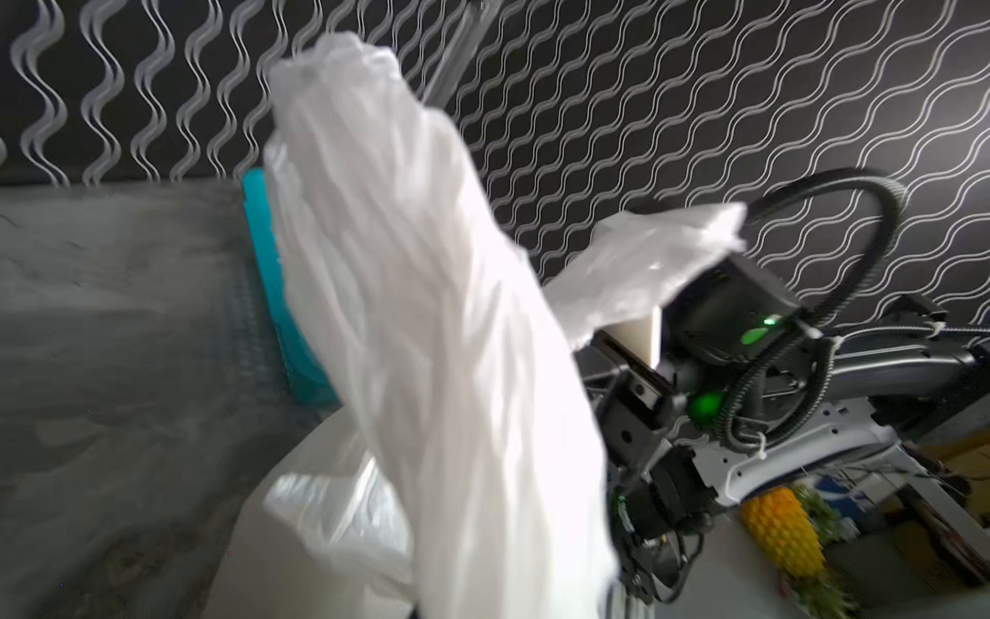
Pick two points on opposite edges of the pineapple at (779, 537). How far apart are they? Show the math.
True span: about 10.6 cm
Edges: (761, 548), (810, 521)
Span in the image = sqrt((810 - 761)^2 + (548 - 521)^2) = 56 px
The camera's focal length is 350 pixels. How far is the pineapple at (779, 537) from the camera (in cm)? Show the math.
Depth = focal length * true span / span in the image = 350 * 10.6 / 56 = 66.2 cm
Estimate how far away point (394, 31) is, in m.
0.584
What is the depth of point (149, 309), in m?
0.326
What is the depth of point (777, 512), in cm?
69.2
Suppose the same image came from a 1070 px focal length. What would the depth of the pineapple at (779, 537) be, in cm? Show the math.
Depth = focal length * true span / span in the image = 1070 * 10.6 / 56 = 202.5 cm
